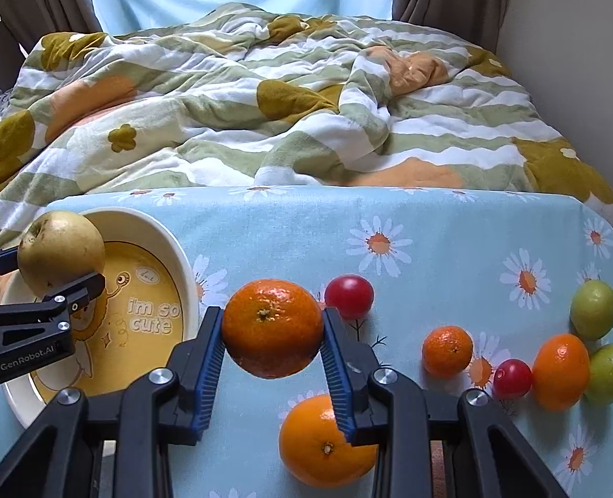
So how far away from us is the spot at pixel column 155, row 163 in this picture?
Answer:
Looks like 539mm.
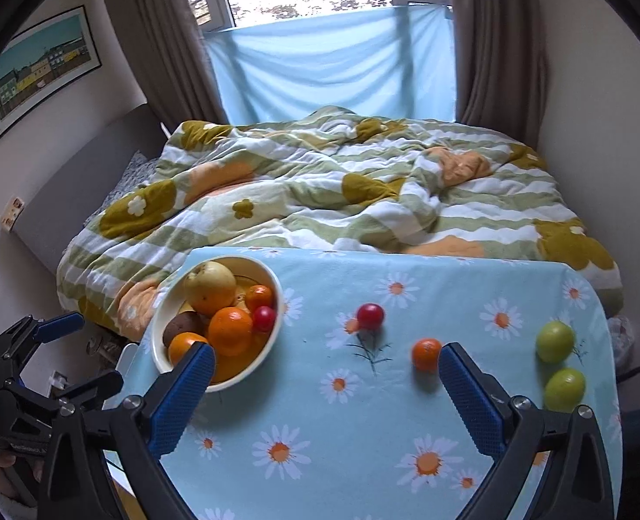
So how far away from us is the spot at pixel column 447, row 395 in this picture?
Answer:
Looks like 233mm.
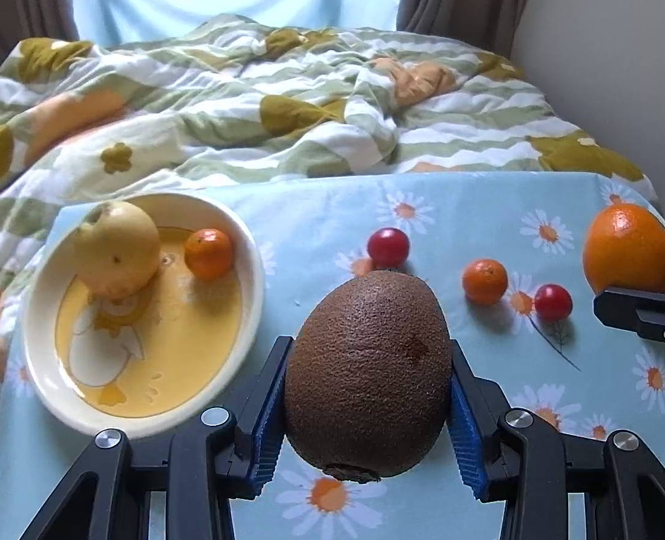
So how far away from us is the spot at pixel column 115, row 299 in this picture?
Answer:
Looks like 257mm.
